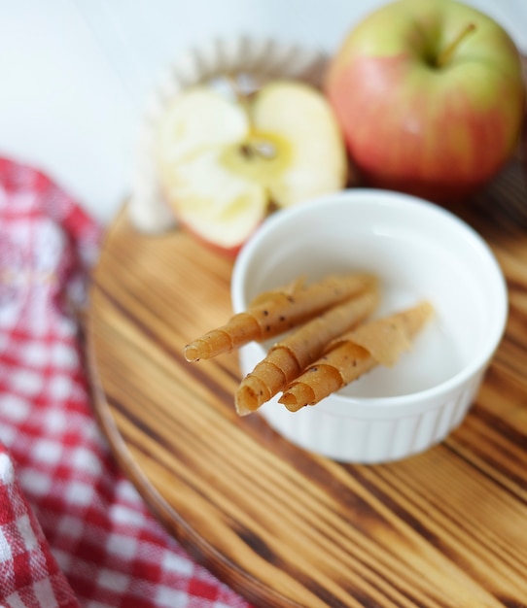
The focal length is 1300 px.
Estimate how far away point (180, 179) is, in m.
0.466
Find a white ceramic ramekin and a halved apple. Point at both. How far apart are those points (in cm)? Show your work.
White ceramic ramekin: pixel (406, 279), depth ≈ 45.7 cm
Halved apple: pixel (247, 156), depth ≈ 47.4 cm
Difference in the image plane ≈ 7.2 cm
Depth difference = 47.4 − 45.7 = 1.7 cm
Distance = √(difference in the image plane² + depth difference²) = √(7.2² + 1.7²) = 7.4 cm
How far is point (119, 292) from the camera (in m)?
0.472
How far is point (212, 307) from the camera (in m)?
0.466
